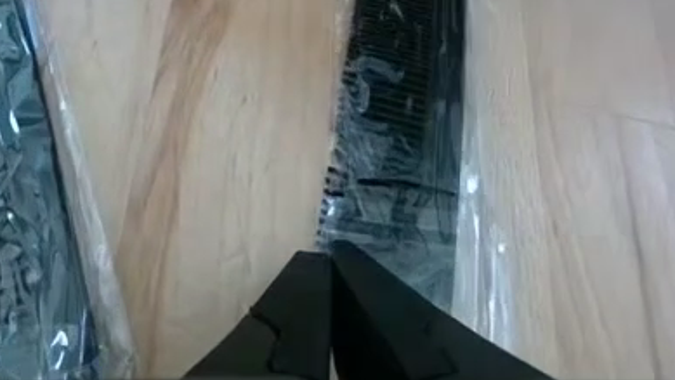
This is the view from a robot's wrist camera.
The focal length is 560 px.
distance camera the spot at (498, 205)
~132 mm.

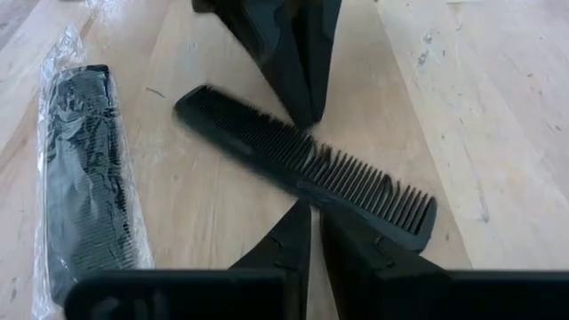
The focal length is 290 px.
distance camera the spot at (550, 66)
~158 mm.

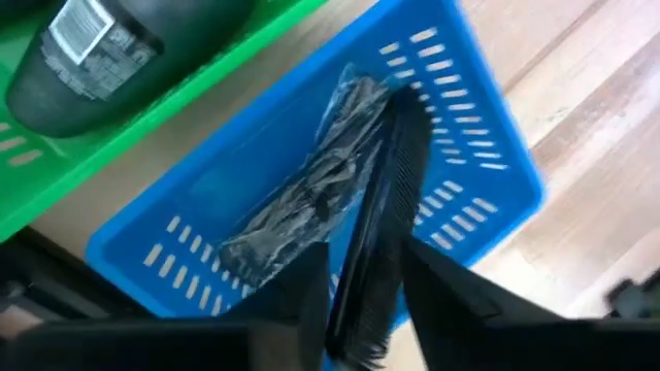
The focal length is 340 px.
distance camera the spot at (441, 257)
~88 mm.

